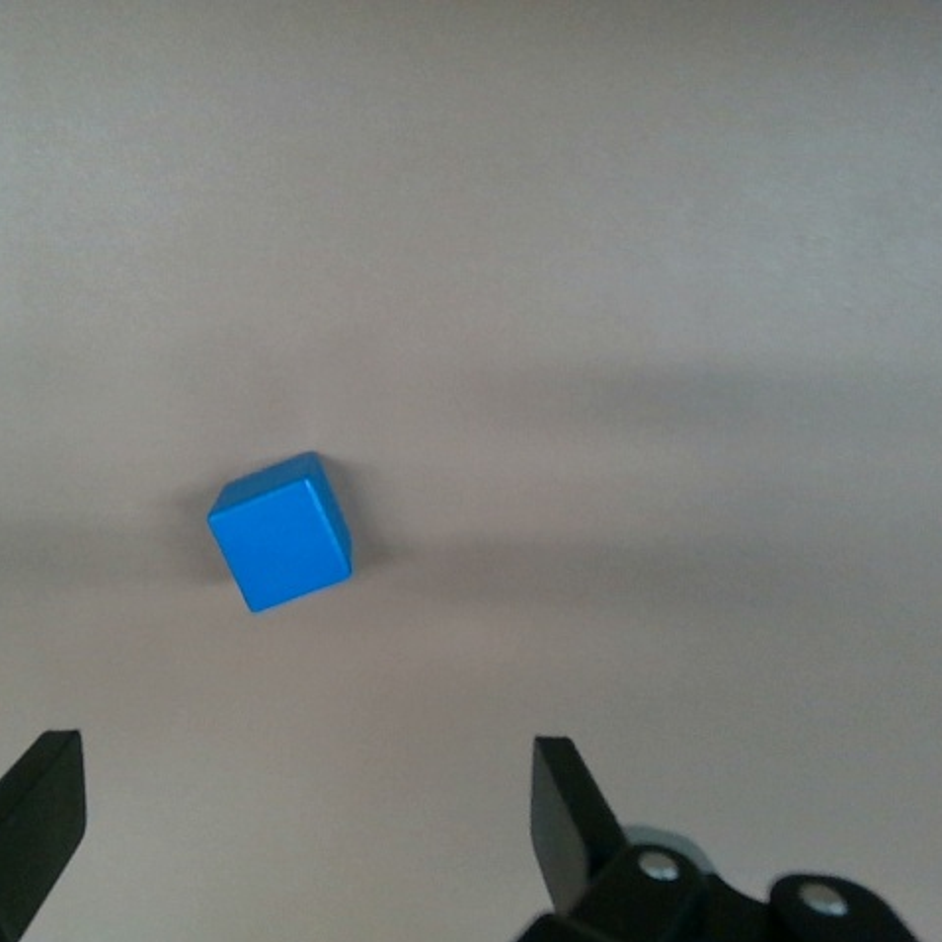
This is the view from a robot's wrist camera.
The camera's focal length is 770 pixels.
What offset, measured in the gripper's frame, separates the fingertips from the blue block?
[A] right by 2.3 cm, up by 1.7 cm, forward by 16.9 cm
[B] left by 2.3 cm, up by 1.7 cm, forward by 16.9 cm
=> [B]
